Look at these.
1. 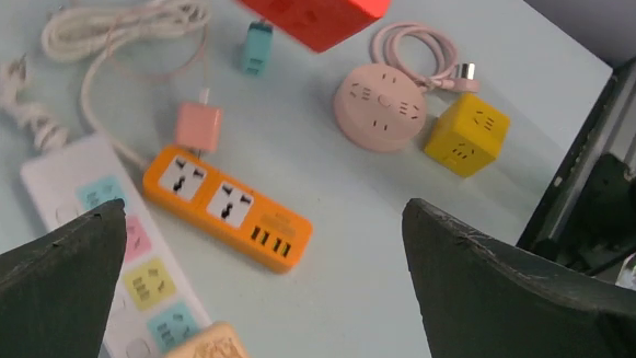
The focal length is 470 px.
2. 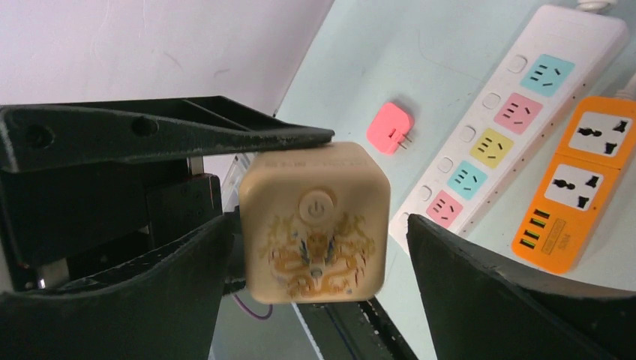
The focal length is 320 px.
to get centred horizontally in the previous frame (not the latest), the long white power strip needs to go right.
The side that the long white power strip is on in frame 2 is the right.
